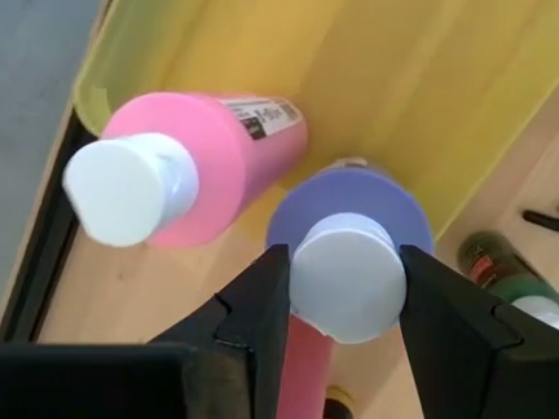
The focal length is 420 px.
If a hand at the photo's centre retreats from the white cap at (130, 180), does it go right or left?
right
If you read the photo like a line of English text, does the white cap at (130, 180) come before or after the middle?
before
